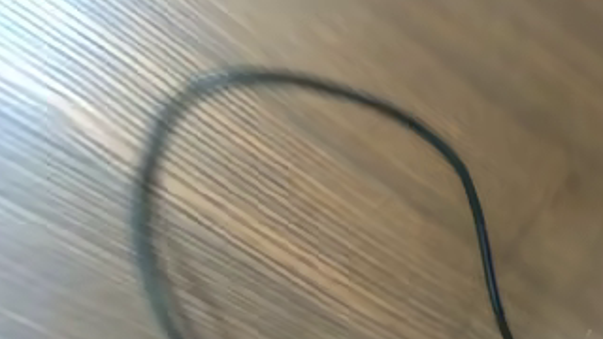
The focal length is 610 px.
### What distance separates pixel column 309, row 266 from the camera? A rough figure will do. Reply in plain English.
The range from the camera to pixel column 309, row 266 is 22 centimetres.

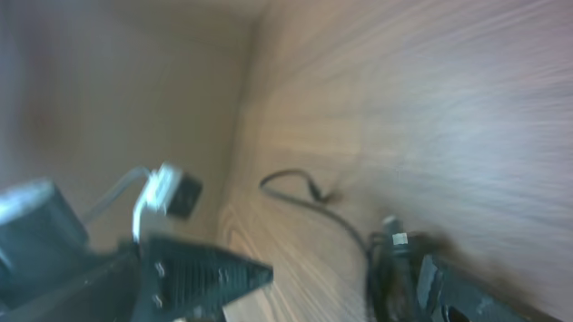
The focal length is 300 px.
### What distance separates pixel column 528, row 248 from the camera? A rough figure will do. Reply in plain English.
The range from the camera to pixel column 528, row 248 is 16 centimetres.

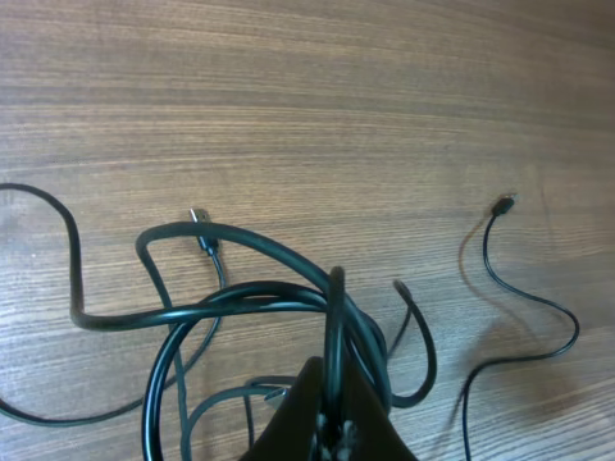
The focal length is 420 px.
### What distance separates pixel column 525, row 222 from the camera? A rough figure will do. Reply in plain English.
The range from the camera to pixel column 525, row 222 is 38 centimetres.

